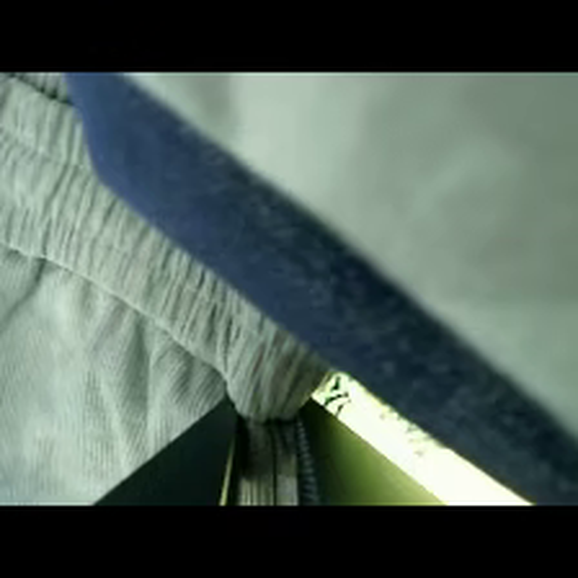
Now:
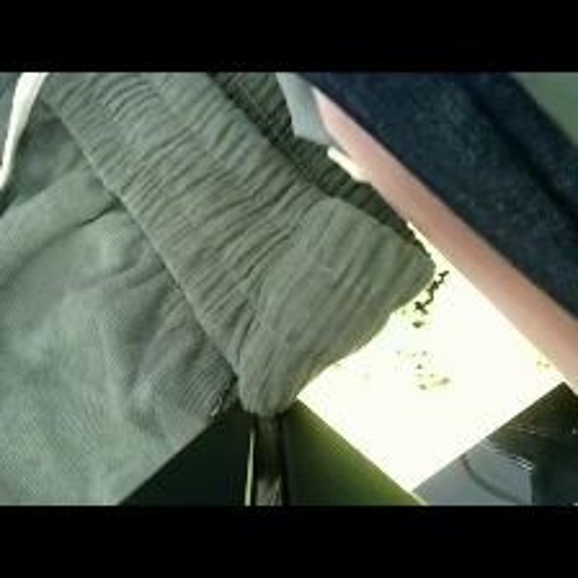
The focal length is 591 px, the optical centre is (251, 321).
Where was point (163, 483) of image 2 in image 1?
on the gripper
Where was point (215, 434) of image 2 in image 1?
on the gripper
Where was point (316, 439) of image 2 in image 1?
on the gripper
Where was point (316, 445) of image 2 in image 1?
on the gripper
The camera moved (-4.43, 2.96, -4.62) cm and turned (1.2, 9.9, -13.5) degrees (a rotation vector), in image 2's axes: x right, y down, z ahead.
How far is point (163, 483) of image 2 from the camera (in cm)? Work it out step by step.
Same point in image 1: it moves with the camera, so can't triangulate
Estimated depth ~ 10.7 cm
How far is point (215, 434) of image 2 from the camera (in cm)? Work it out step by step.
Same point in image 1: it moves with the camera, so can't triangulate
Estimated depth ~ 12.9 cm
